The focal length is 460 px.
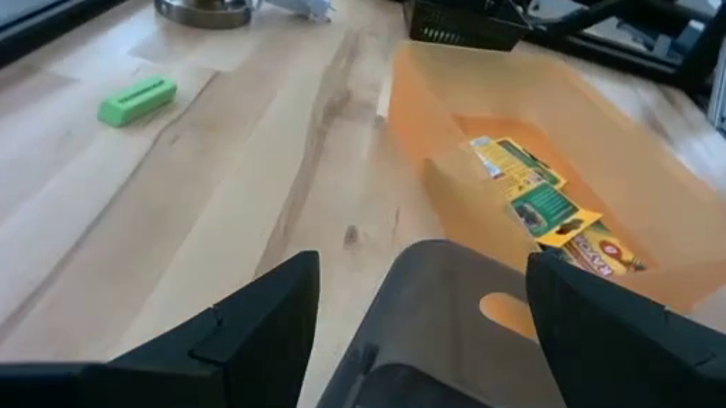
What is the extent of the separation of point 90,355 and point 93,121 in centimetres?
17.9

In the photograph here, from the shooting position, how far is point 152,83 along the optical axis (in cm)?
34.8

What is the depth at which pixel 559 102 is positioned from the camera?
0.439 meters

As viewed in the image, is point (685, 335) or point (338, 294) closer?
point (685, 335)

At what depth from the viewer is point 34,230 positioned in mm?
247

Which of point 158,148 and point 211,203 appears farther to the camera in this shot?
point 158,148

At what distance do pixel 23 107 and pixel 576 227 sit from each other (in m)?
0.389

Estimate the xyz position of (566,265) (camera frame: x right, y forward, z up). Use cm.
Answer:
(4.3, 9.4, -1.3)

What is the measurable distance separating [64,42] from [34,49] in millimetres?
25

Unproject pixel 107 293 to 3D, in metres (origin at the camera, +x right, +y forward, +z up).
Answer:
(-0.126, 0.230, -0.044)

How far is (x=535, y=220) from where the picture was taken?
0.311 metres

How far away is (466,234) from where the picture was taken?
11.53 inches

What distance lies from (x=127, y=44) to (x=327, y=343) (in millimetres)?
326

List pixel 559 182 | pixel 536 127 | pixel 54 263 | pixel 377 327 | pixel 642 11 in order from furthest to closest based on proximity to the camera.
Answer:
pixel 642 11 > pixel 536 127 > pixel 559 182 > pixel 54 263 > pixel 377 327

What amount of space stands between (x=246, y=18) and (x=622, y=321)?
1.609 feet

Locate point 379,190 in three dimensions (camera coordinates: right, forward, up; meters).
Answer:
(0.012, 0.335, 0.010)

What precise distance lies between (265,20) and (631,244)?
1.400 feet

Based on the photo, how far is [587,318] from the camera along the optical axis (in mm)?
79

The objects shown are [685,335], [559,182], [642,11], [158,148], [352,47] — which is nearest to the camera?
[685,335]

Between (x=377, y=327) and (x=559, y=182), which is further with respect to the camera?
(x=559, y=182)

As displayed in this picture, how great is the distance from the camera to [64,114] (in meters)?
0.317

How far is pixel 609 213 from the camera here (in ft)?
1.240

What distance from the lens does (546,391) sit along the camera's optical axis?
0.218 meters
